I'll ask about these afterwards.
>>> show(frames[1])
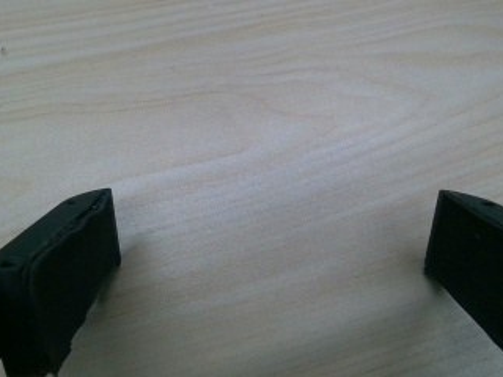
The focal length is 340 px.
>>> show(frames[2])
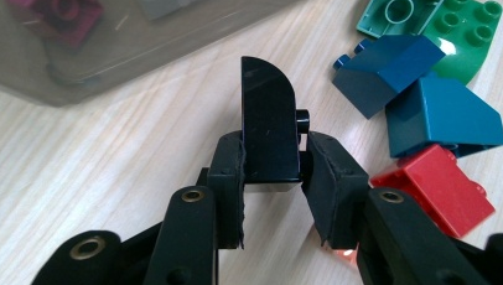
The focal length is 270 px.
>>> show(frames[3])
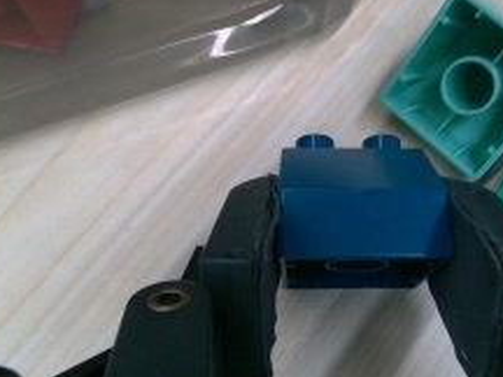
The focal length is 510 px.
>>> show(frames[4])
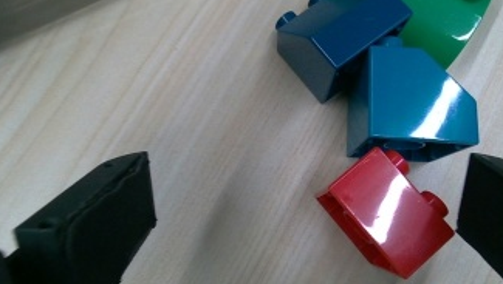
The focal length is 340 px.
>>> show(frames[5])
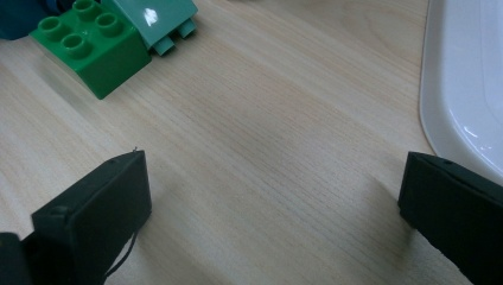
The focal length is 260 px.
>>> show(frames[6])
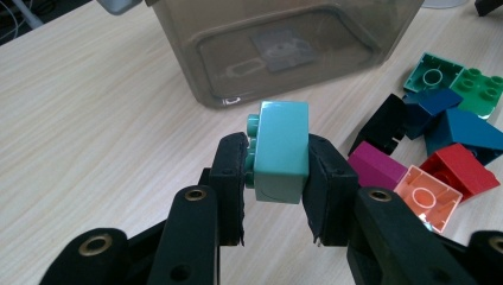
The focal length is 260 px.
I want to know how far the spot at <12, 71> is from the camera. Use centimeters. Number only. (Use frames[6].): 28.8
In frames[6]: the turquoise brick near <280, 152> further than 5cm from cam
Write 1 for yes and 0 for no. 1
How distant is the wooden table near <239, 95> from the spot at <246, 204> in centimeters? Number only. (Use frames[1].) 4.6
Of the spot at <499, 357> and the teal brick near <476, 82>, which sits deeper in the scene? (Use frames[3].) teal brick near <476, 82>
